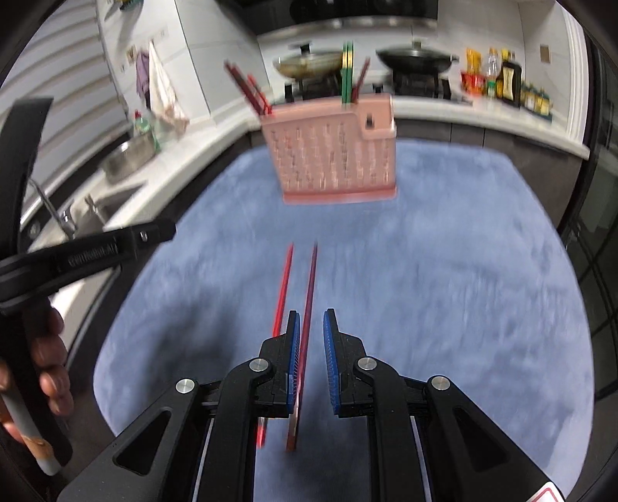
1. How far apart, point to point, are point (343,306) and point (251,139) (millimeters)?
Estimated: 758 mm.
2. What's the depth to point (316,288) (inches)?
Roughly 10.5 in from the viewpoint.
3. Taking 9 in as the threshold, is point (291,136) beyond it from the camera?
Yes
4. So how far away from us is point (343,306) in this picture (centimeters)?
It's roughly 24.6 cm from the lens.
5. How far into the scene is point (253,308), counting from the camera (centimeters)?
Roughly 26.6 cm from the viewpoint.
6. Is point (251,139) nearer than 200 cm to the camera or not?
Yes
